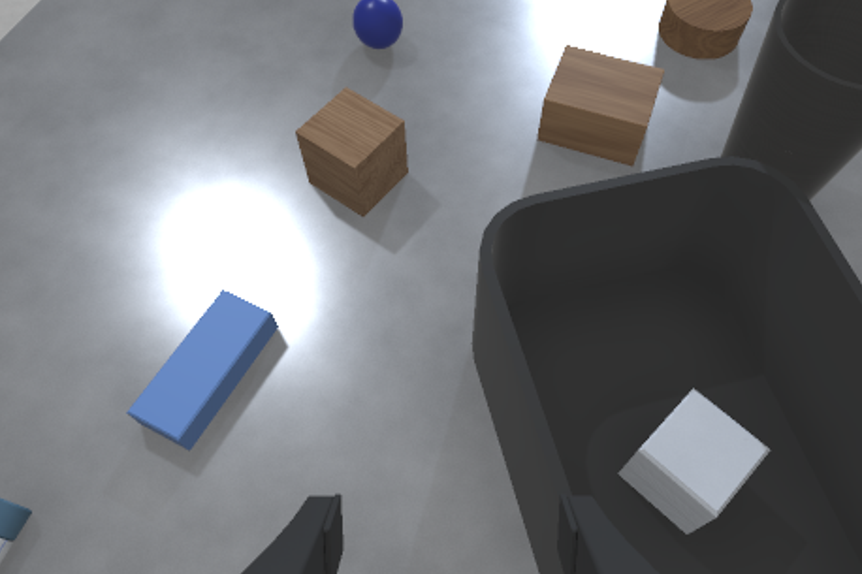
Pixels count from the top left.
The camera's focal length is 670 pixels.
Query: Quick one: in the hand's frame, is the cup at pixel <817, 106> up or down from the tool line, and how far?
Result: 9.9 cm up
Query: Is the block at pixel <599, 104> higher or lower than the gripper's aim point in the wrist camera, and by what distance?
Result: 10.6 cm up
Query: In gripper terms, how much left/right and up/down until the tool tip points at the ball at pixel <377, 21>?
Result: 4.6 cm left; 15.9 cm up
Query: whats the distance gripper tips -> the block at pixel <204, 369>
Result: 21.0 cm
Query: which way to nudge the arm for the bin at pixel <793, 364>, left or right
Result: Right
